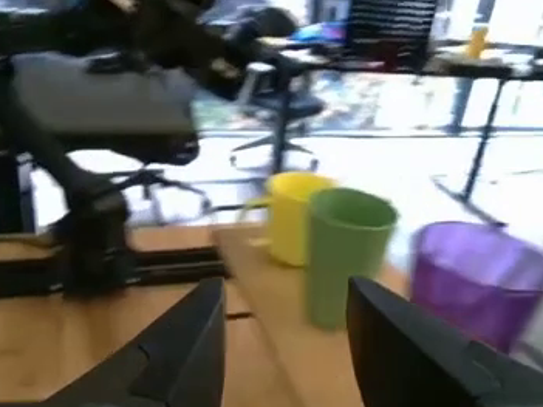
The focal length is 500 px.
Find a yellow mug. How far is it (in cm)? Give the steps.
Pixel: (293, 186)
Edges: (269, 245), (297, 172)
Size in the image = sqrt((297 - 269)**2 + (245 - 172)**2) = 78 px
Real size ~ 9.8 cm
Distance = focal length * real size / size in the image = 500 * 9.8 / 78 = 62.8 cm
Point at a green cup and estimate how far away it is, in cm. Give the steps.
Pixel: (334, 256)
Edges: (309, 256), (381, 261)
Size in the image = sqrt((381 - 309)**2 + (261 - 256)**2) = 72 px
Real size ~ 6.6 cm
Distance = focal length * real size / size in the image = 500 * 6.6 / 72 = 45.8 cm
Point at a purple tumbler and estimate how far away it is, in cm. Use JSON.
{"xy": [512, 273], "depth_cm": 34.8}
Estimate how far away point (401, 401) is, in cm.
7.8
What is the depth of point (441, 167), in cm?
411.4
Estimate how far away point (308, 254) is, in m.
0.48
